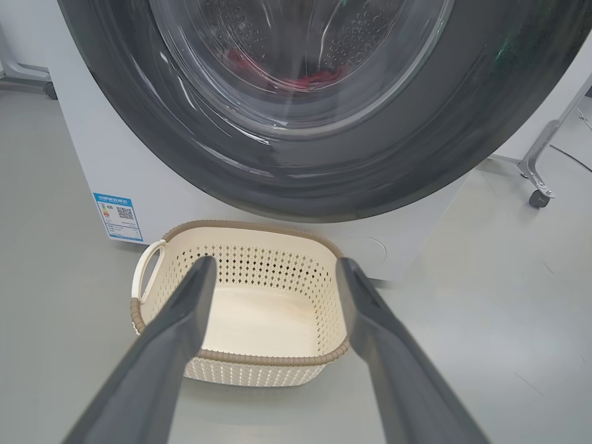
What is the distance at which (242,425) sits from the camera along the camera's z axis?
400mm

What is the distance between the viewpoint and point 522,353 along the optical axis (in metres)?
0.57

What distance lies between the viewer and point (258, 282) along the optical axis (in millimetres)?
551

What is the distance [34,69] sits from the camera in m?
0.84

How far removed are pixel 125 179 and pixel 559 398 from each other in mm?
799

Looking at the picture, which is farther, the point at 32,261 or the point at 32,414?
the point at 32,261

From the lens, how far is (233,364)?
326mm

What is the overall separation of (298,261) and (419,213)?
20.5cm

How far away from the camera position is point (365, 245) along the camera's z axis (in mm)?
529

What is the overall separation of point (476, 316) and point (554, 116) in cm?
73.0

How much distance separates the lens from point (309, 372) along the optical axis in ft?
1.21

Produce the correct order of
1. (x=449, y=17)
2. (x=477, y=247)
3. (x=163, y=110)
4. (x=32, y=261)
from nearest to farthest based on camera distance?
1. (x=449, y=17)
2. (x=163, y=110)
3. (x=32, y=261)
4. (x=477, y=247)

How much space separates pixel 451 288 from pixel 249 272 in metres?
0.42

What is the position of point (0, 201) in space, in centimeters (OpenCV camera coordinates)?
(-63.0, -4.2, 59.7)

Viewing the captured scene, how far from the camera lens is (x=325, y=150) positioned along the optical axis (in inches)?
14.12

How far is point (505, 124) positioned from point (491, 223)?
69.8cm

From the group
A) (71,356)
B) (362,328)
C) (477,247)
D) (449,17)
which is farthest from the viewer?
(477,247)

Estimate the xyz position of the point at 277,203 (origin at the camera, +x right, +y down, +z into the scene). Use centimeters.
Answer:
(-2.3, -2.1, 36.4)

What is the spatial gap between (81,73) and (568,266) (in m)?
1.08

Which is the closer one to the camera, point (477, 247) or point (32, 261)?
point (32, 261)

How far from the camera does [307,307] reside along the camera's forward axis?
539 millimetres

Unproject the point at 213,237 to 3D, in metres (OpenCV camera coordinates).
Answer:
(-0.135, 0.026, 0.489)

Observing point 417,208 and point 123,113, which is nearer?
point 123,113
